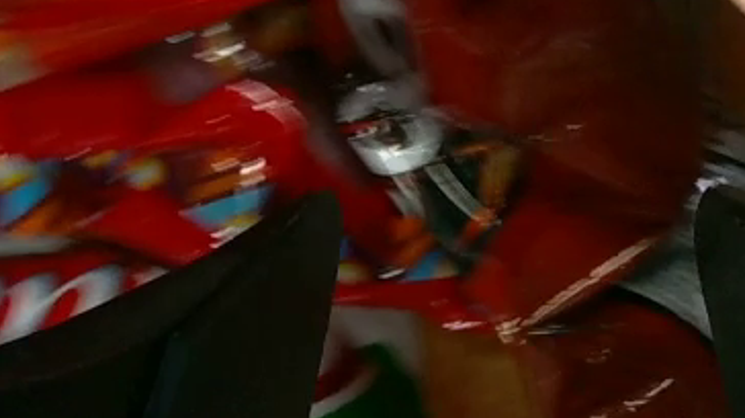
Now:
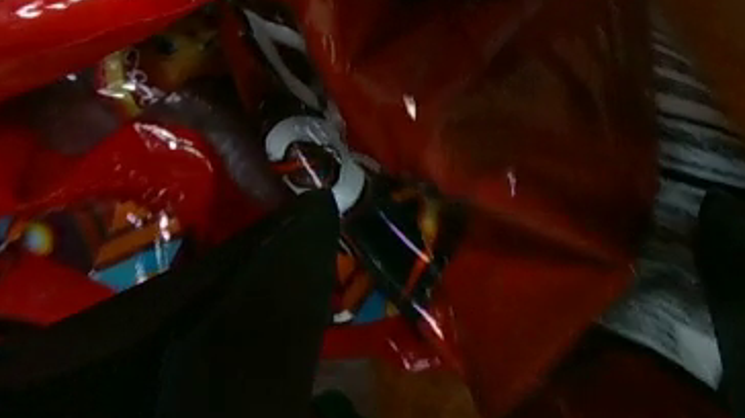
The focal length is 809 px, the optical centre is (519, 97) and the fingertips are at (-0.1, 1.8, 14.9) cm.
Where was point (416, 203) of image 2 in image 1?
[481, 159]
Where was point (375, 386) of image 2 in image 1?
[417, 340]
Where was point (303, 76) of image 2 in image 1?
[391, 44]
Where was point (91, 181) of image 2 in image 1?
[192, 129]
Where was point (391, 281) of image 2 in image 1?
[447, 238]
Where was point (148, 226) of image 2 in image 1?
[231, 175]
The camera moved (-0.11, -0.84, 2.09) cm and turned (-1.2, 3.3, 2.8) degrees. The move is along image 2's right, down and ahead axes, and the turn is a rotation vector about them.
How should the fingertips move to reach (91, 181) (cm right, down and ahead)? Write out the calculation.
In image 1: (192, 129)
Lens distortion: small
With the camera's turn undone = (192, 129) rotated by (1.2, -3.3, -2.8) degrees = (138, 130)
Parallax in y = 130 - 181 = -51 px
Pixels from centre = 130 - 97 = 33 px
Depth = (focal length * move down - pixels from centre * move ahead) / parallax = (809 * (-0.84) - 33 * 2.09) / (-51) = (-679.56 - 68.97) / (-51) = -748.53 / (-51) = 14.7 cm
Right of the camera = (x - centre x) * depth / focal length = (91 - 519) * 14.7 / 809 = -7.8 cm
Down from the camera = (y - centre y) * depth / focal length = (181 - 97) * 14.7 / 809 = 1.5 cm
Offset = (right, down, depth) - fingertips = (-7.8, 1.5, 14.7) - (-0.1, 1.8, 14.9) = (-7.7, -0.3, -0.2) cm
If I closed now, would that point be between the fingertips? no
